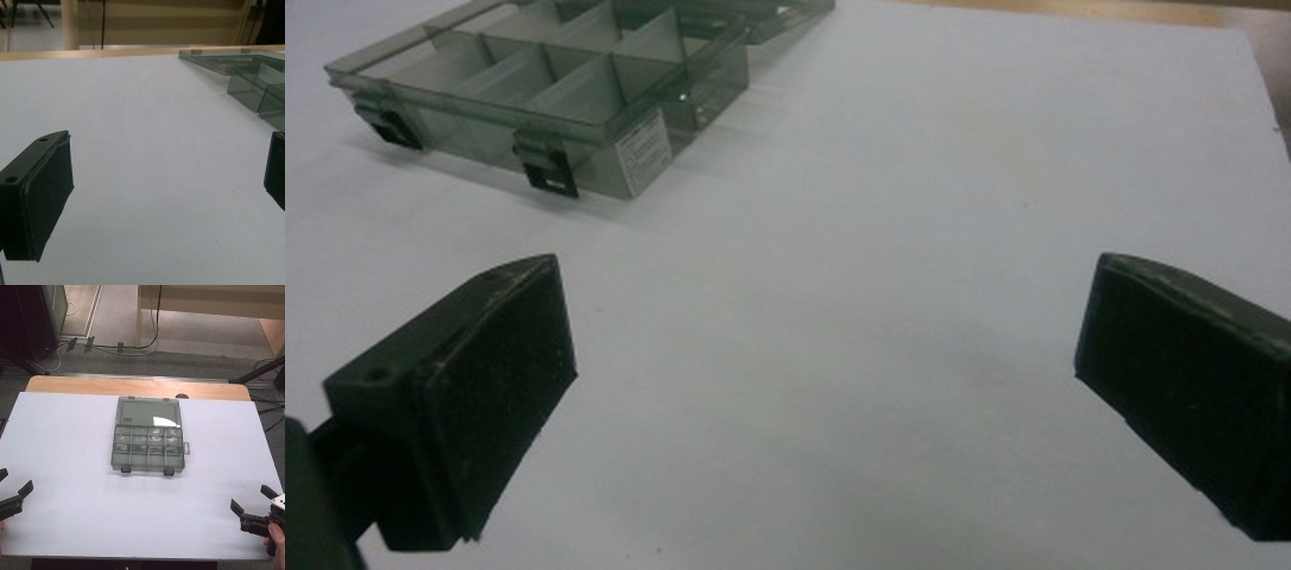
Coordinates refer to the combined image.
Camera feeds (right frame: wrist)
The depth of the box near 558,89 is 0.246 m.
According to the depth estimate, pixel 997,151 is 0.254 m from the camera.
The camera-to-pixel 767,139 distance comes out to 0.278 m.
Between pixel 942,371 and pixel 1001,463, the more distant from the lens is pixel 942,371.
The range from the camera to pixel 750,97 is 0.311 m.
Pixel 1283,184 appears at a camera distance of 0.220 m.
